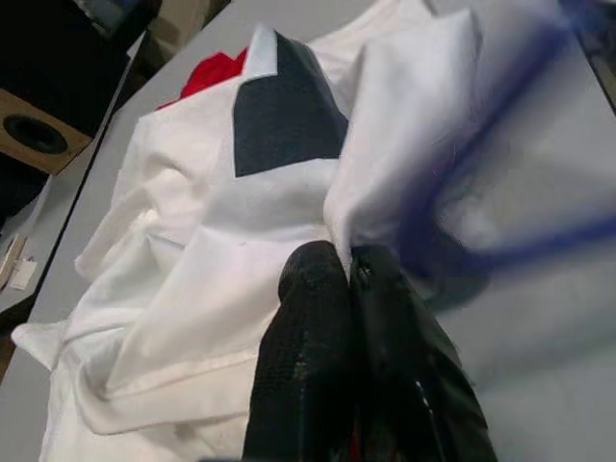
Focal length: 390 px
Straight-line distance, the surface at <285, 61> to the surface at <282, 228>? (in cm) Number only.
6.0

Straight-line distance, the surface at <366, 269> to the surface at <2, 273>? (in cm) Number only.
91.4

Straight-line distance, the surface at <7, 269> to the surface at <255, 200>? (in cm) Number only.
87.0

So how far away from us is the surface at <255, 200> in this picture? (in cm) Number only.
11.7

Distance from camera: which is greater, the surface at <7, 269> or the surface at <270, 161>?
surface at <7, 269>

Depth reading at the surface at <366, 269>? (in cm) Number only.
7.7

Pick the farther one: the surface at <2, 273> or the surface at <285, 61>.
surface at <2, 273>

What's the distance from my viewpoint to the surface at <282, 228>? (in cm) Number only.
11.6

